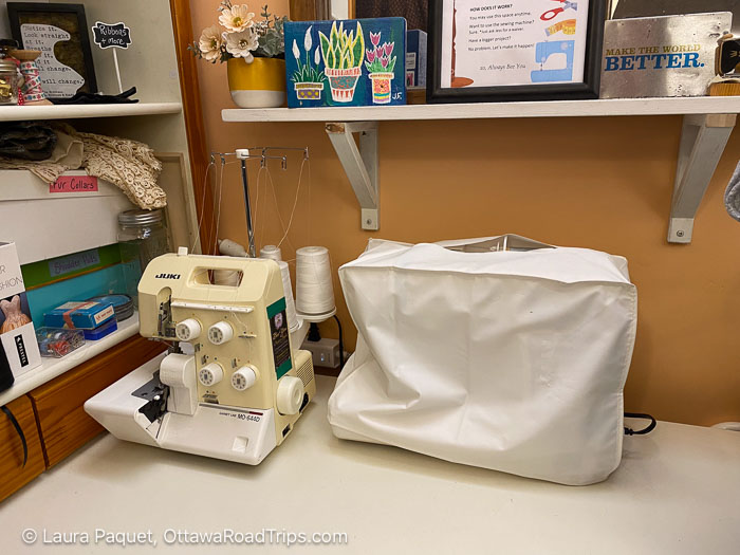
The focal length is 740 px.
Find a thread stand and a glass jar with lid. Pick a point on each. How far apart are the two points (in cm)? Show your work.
Thread stand: pixel (245, 181), depth: about 122.7 cm
Glass jar with lid: pixel (141, 244), depth: about 135.3 cm
Offset across the image: about 23.5 cm
Depth offset = 135.3 - 122.7 = 12.6 cm
Straight-line distance = sqrt(offset across the image^2 + depth offset^2) = sqrt(23.5^2 + 12.6^2) = 26.7 cm
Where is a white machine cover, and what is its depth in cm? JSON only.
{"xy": [489, 356], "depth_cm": 103.0}
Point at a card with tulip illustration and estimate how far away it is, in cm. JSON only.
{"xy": [346, 62], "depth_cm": 111.1}
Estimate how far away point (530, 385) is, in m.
1.018
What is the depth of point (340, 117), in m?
1.109
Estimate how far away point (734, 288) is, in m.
1.144
